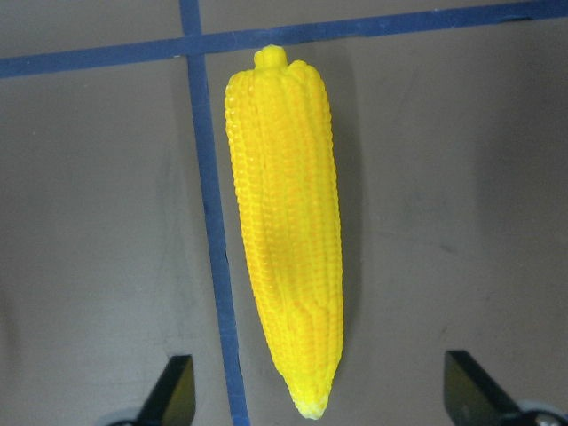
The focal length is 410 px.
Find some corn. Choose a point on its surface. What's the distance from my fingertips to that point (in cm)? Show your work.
Where the fingertips would meet: at (316, 362), depth ≈ 16.0 cm
Corn: at (277, 106), depth ≈ 17.8 cm
Forward = object depth - fingertip depth = 17.8 - 16.0 = 1.8 cm
Right of the fingertips ≈ -1.6 cm
Down from the fingertips ≈ -10.5 cm
Distance = sqrt(forward^2 + right^2 + down^2) = sqrt(1.8^2 + (-1.6)^2 + (-10.5)^2) = 10.8 cm
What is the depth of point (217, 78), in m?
0.219
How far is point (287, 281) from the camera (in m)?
0.187
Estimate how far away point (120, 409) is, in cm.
24.2
